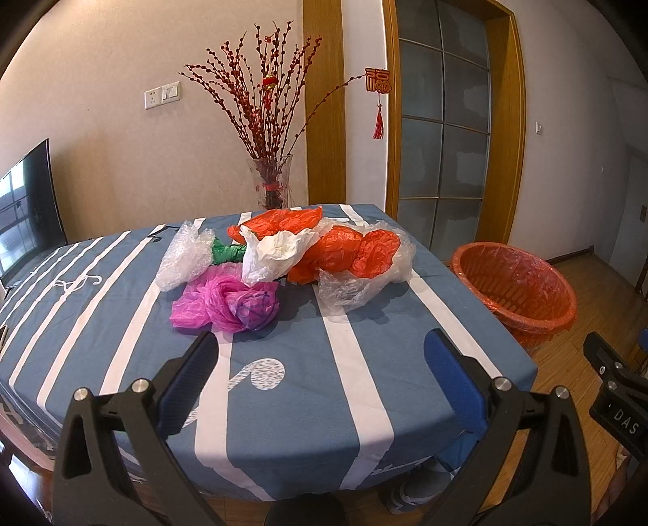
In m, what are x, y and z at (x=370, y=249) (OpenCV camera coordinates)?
(0.053, -0.016, 0.270)

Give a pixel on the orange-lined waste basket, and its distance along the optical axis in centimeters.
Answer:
(523, 283), 44.5 centimeters

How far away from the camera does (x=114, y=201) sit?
83.9cm

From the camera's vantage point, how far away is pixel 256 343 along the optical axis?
24.8cm

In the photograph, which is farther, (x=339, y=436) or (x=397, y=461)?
(x=397, y=461)

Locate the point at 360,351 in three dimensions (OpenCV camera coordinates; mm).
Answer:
(38, 88, 239)

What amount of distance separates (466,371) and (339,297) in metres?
0.211

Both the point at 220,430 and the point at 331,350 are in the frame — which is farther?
the point at 331,350

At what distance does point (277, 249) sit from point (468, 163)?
1.693 m

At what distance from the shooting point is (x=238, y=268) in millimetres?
339

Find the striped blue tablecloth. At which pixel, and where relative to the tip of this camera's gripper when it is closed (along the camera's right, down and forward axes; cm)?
(308, 404), offset (-1.2, 8.3, 5.6)

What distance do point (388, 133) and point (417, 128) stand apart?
46.8 cm

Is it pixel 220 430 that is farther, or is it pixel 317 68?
pixel 317 68

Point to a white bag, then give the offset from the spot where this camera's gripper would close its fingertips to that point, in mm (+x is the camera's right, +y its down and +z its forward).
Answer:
[279, 251], offset (-46, -49, 134)

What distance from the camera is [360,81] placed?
824mm

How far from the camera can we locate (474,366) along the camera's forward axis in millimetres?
74

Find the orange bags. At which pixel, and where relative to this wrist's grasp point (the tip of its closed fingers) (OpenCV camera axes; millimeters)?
[344,251], offset (25, -50, 156)

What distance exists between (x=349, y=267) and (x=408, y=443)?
203mm

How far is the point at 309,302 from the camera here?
1.019ft

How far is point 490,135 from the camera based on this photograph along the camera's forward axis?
1294 millimetres

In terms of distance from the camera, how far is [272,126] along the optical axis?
1.943 ft

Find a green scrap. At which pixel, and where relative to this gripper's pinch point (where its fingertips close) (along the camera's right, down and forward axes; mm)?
(229,251), offset (-143, -55, 236)

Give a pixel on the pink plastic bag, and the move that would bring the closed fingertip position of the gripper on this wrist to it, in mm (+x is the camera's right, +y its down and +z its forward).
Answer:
(227,303), offset (-100, 6, 115)
